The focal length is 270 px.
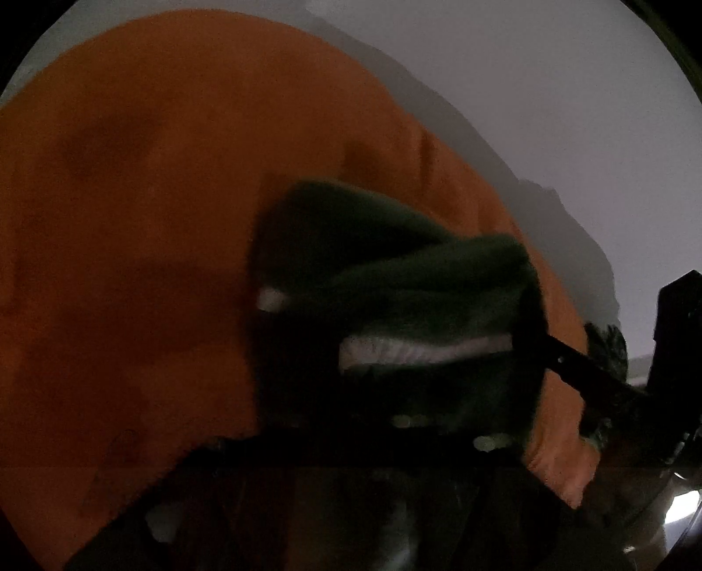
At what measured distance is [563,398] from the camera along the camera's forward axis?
0.397 m

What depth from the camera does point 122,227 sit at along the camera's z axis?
0.360 feet

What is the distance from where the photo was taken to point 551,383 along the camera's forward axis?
38.0 centimetres
